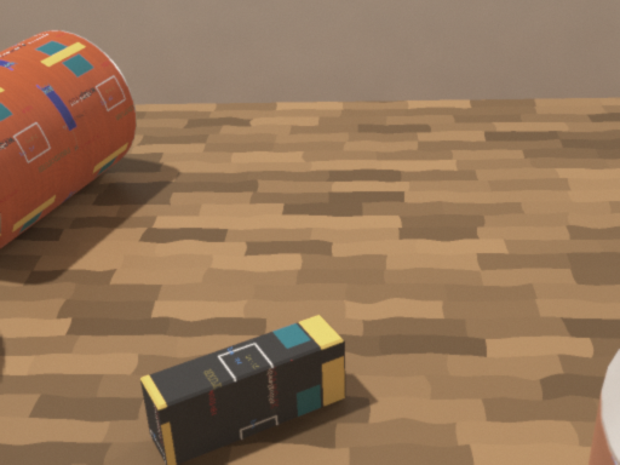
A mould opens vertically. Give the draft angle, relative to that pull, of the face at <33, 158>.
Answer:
13°
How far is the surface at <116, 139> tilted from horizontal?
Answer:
76°
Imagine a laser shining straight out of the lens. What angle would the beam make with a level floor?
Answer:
31°
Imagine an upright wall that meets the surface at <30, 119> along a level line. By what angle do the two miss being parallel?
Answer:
35°
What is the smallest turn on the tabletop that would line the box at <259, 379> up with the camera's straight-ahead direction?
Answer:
63°
